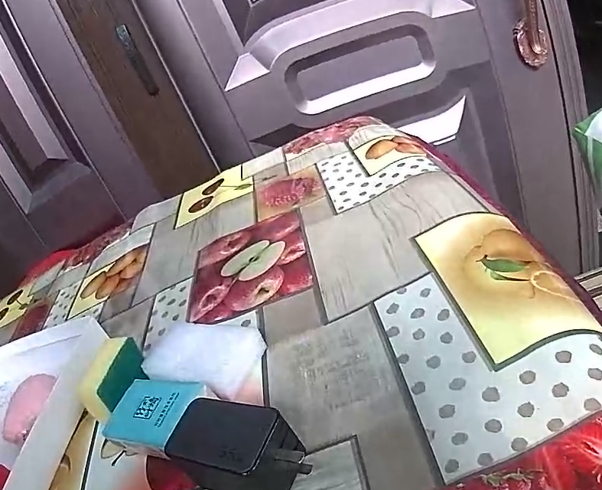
[request] Estimate the camera's range to the point at [550, 472]. No need to be exact.
[reply] 17 cm
[request] what is distance of the point at [265, 184] to the camera
No need to be exact.
[reply] 63 cm
[request] Could you estimate how far the point at [558, 178] is from the camera? No need to be exact.
[reply] 101 cm
